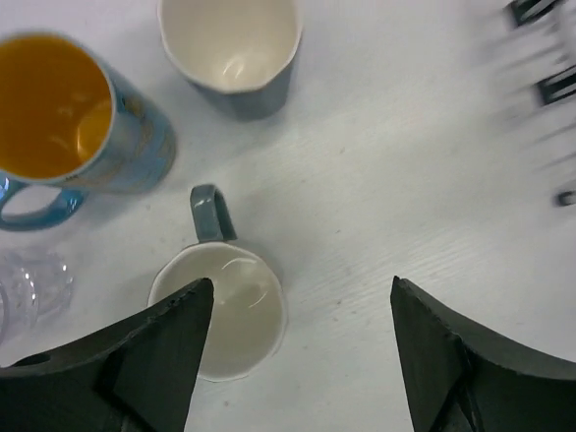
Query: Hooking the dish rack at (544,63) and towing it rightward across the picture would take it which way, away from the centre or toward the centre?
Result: away from the centre
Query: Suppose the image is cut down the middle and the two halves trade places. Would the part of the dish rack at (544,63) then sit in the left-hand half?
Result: yes
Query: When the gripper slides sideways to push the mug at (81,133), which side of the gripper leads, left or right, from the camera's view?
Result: left
